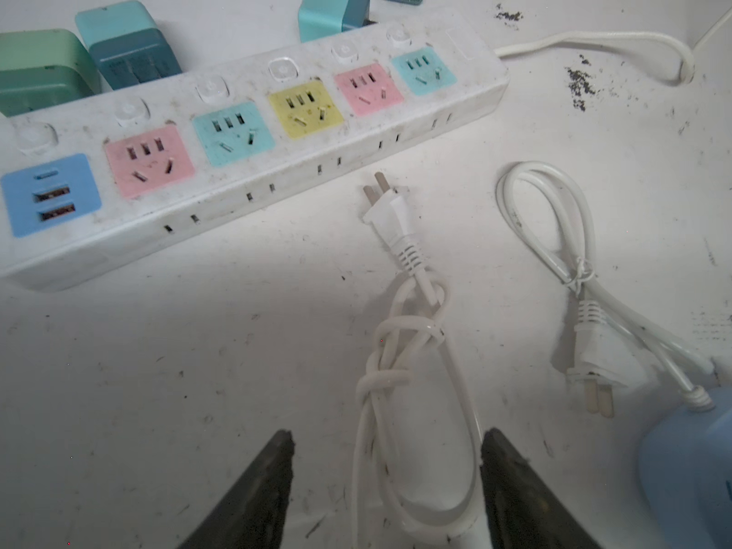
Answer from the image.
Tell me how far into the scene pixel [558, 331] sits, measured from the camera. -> 181 millimeters
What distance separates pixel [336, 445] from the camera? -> 153 millimeters
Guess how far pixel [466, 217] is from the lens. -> 202 millimeters
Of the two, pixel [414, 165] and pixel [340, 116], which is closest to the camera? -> pixel [340, 116]
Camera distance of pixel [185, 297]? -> 169 millimeters
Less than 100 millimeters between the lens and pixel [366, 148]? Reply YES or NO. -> NO
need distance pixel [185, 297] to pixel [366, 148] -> 129 millimeters
